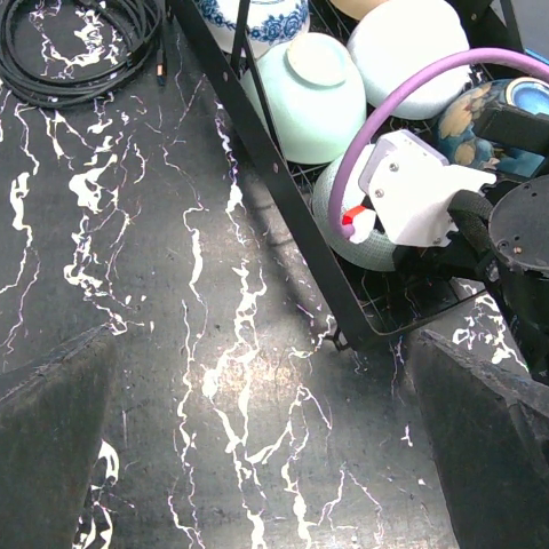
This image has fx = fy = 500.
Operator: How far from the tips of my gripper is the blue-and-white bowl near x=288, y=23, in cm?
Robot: roughly 38.9cm
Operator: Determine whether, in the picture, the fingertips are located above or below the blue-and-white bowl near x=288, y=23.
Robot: below
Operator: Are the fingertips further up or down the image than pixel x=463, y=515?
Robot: up
